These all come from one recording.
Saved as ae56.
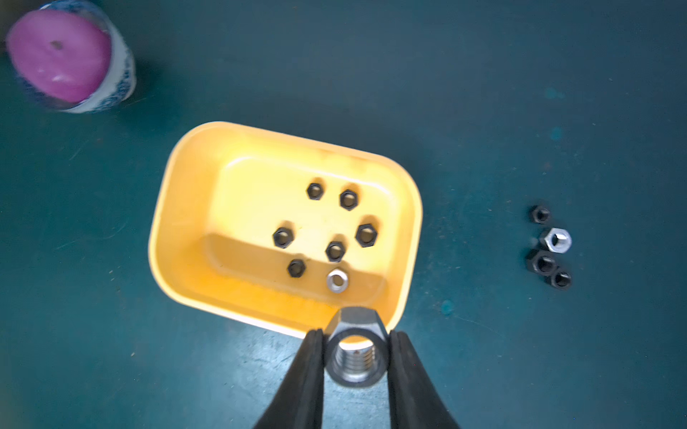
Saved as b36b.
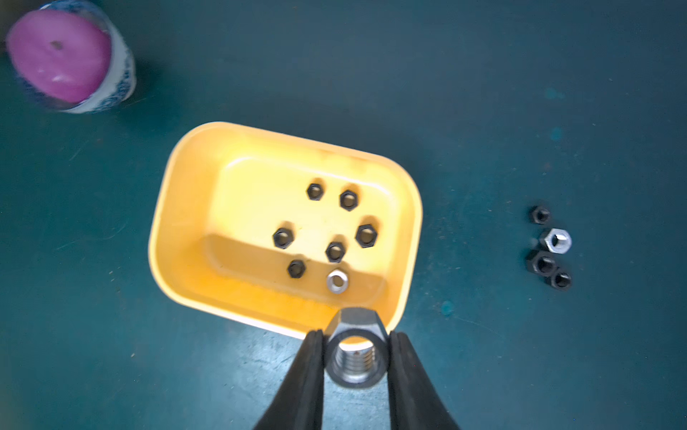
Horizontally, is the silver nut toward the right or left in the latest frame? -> Right.
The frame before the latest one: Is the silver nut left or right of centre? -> Right.
